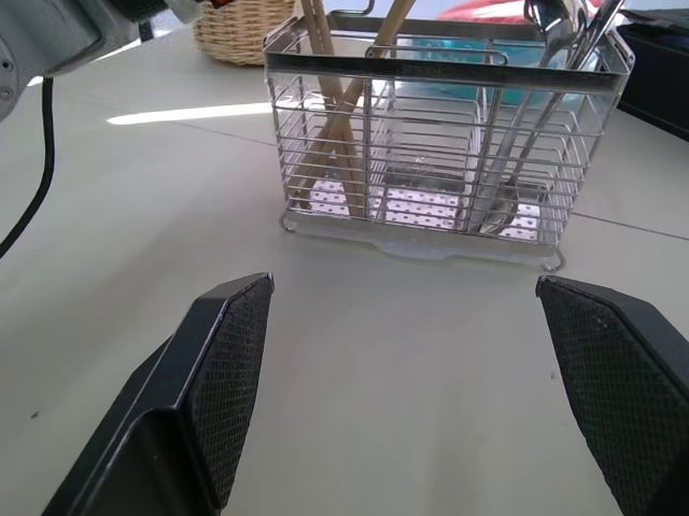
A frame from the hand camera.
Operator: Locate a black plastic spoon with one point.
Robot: I don't see the black plastic spoon anywhere in the frame.
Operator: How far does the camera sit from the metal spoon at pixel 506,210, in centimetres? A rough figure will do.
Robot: 30 cm
